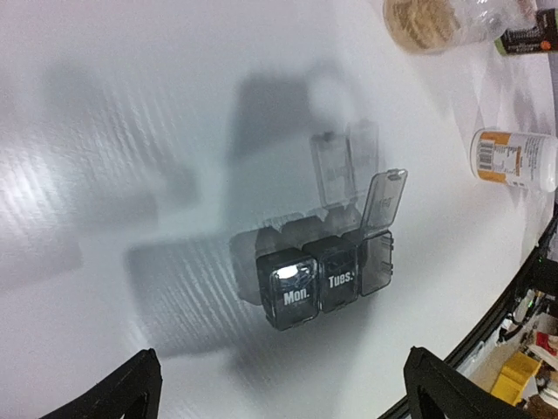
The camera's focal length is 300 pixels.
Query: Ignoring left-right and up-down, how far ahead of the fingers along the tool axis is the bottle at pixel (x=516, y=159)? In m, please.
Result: ~0.13 meters.
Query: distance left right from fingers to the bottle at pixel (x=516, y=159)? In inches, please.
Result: 8 inches right.
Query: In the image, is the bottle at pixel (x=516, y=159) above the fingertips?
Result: Yes.
